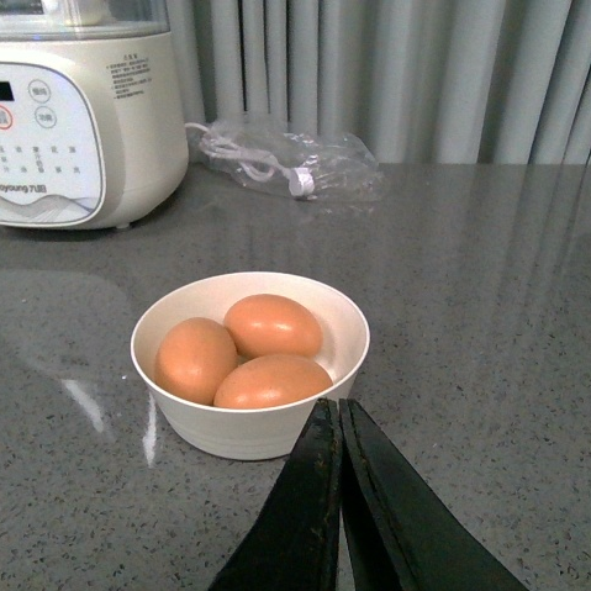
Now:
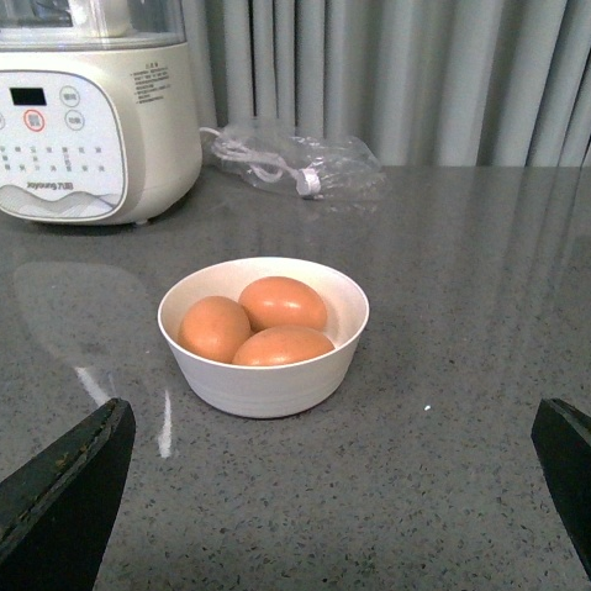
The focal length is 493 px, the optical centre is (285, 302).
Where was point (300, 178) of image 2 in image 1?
[293, 177]
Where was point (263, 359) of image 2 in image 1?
[250, 399]
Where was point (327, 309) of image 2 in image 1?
[322, 331]
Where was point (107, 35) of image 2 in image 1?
[81, 23]
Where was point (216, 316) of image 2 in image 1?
[197, 343]
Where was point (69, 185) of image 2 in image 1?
[42, 188]
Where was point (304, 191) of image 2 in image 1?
[296, 192]
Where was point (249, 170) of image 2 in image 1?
[239, 169]
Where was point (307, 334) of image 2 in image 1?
[301, 366]
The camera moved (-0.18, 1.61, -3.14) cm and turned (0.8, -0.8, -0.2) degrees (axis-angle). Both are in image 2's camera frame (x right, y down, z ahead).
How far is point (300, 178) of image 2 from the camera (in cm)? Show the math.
Match in image 1: (293, 177)
Lens distortion: small
Without the rotation = (293, 177) rotated by (-0.8, 0.8, 0.2) degrees = (300, 184)
Parallax in y = 184 − 178 = 6 px, too small to triangulate
Depth ≈ 57.3 cm
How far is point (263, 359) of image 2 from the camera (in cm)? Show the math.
Match in image 1: (250, 399)
Lens distortion: small
Without the rotation = (250, 399) rotated by (-0.8, 0.8, 0.2) degrees = (256, 406)
Parallax in y = 406 − 359 = 47 px
Pixels from centre = 406 − 302 = 104 px
Depth = (focal length × move down − pixels from centre × move ahead) ÷ parallax = (493 × 1.61 − 104 × (-3.14)) ÷ 47 = (793.73 − (-326.56)) ÷ 47 = 1120.29 ÷ 47 = 23.8 cm
